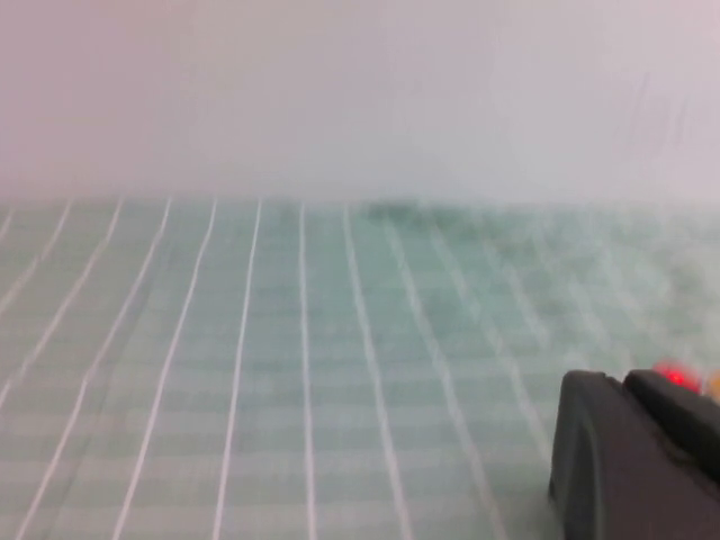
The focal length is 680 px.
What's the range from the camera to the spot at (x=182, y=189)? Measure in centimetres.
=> The camera is separated from the spot at (x=182, y=189) by 76.1 centimetres.
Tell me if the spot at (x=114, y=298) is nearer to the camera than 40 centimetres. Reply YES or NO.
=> NO
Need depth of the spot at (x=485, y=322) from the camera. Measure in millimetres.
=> The estimated depth of the spot at (x=485, y=322) from the camera is 549 millimetres.
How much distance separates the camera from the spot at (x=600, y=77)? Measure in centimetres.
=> The distance from the camera to the spot at (x=600, y=77) is 73.7 centimetres.
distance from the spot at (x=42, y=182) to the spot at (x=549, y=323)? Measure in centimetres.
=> The straight-line distance between the spot at (x=42, y=182) and the spot at (x=549, y=323) is 54.8 centimetres.
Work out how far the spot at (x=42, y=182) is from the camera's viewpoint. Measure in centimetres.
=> The z-distance from the camera to the spot at (x=42, y=182) is 74.4 centimetres.
